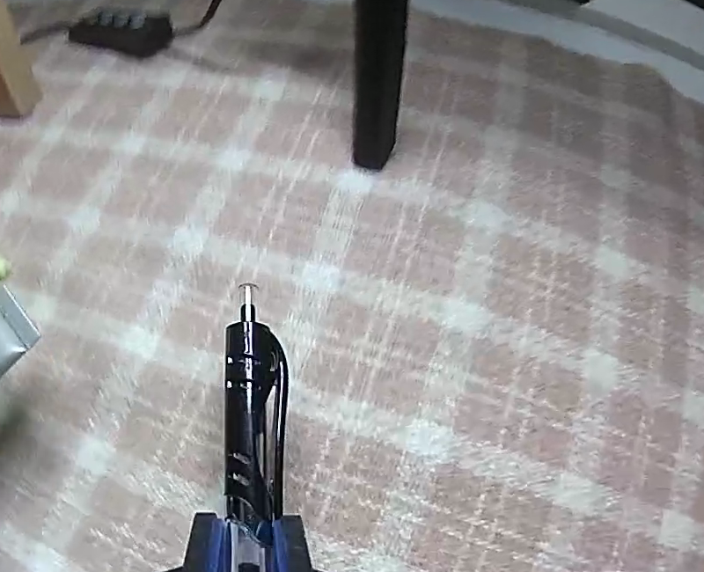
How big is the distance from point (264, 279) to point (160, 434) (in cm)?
6.0

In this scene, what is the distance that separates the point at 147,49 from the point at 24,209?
99mm

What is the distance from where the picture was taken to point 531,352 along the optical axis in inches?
6.33

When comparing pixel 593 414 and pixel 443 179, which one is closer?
pixel 593 414

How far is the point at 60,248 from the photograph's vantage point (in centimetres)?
18.7

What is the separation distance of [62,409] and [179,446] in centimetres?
4.5

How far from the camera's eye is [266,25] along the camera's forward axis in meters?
0.242

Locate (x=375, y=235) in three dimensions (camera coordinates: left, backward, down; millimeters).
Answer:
(-8, -182, -17)

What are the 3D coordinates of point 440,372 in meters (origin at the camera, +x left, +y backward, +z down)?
(-0.027, -0.159, 0.025)

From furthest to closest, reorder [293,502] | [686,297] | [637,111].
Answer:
1. [637,111]
2. [686,297]
3. [293,502]

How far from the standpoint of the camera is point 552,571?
0.130m

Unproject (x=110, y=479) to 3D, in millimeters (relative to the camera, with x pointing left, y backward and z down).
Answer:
(73, -145, 58)

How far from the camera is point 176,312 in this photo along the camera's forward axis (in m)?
0.171

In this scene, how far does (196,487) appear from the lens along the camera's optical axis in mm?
144

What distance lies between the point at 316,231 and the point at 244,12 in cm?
14.5

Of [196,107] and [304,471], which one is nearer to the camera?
[304,471]

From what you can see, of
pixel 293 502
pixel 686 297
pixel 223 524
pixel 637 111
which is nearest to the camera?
pixel 223 524

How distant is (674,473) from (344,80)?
0.191m

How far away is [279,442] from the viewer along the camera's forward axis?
0.414 ft

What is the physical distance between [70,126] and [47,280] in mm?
84

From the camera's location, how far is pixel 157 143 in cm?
20.8

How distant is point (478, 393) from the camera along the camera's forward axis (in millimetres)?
155

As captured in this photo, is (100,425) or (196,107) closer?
(100,425)
